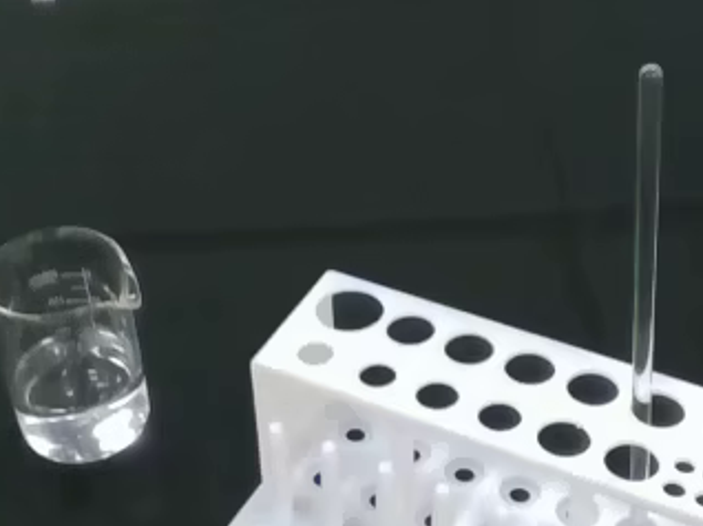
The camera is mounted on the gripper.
The spot at pixel (x=87, y=383) to the white test tube rack near (x=525, y=487), how far?
The distance of the spot at pixel (x=87, y=383) from the white test tube rack near (x=525, y=487) is about 216 mm.

Checking: how far is the spot at pixel (x=87, y=383) from my camera right now?
The depth of the spot at pixel (x=87, y=383) is 635 mm.

What is the distance between the spot at pixel (x=483, y=217) and the spot at pixel (x=169, y=341), measured point to point?
In the real scene, the spot at pixel (x=483, y=217) and the spot at pixel (x=169, y=341) are separated by 206 mm, point to point.

Now determine: the spot at pixel (x=483, y=217) or the spot at pixel (x=469, y=372), which is farther from the camera?
From the camera's viewpoint, the farther of the spot at pixel (x=483, y=217) and the spot at pixel (x=469, y=372) is the spot at pixel (x=483, y=217).

